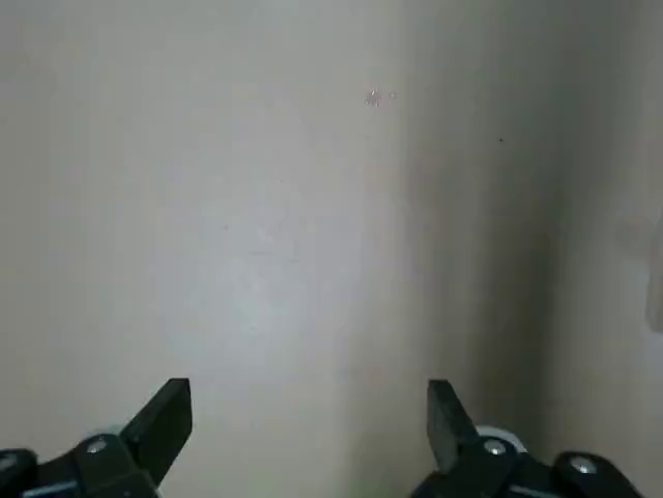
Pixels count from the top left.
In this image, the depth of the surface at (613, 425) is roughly 60.3 cm.
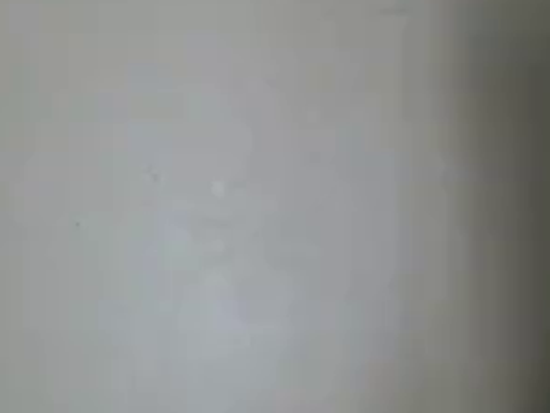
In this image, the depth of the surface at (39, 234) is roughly 60.9 cm.
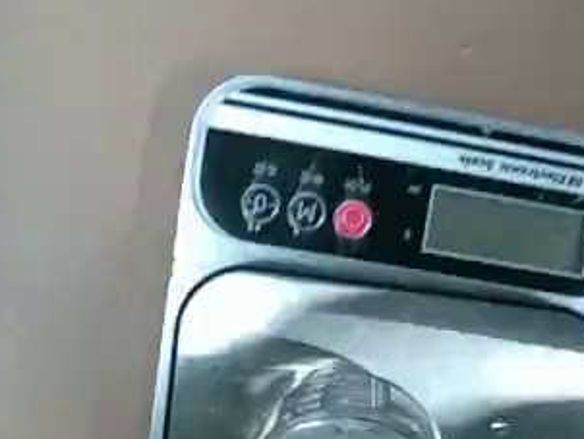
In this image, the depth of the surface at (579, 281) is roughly 24.0 cm.
